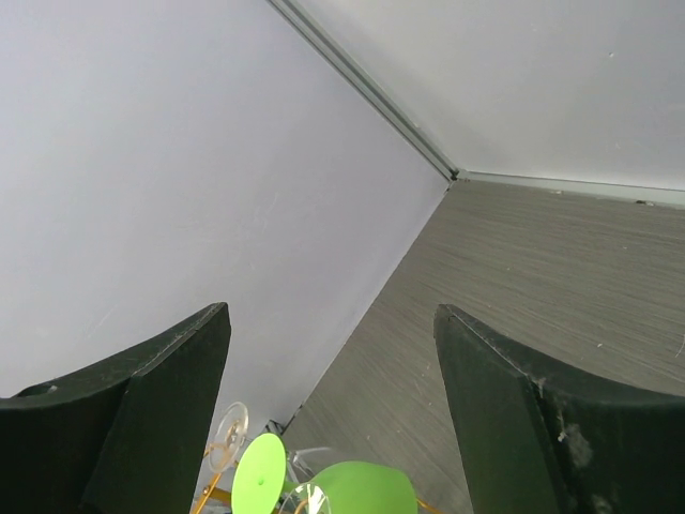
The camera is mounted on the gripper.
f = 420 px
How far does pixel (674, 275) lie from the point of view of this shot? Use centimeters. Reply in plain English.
Pixel (674, 275) lies at roughly 51.4 centimeters from the camera.
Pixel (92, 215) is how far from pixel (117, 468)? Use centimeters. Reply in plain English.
Pixel (92, 215) lies at a distance from pixel (117, 468) of about 77.6 centimeters.
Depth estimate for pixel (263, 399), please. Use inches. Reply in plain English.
Pixel (263, 399) has a depth from the camera of 38.0 inches.
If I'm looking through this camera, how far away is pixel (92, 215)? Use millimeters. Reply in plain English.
Pixel (92, 215) lies at roughly 735 millimeters from the camera.
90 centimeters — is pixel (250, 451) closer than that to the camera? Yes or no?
Yes
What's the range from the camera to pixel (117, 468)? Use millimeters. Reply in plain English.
The camera is separated from pixel (117, 468) by 75 millimeters.
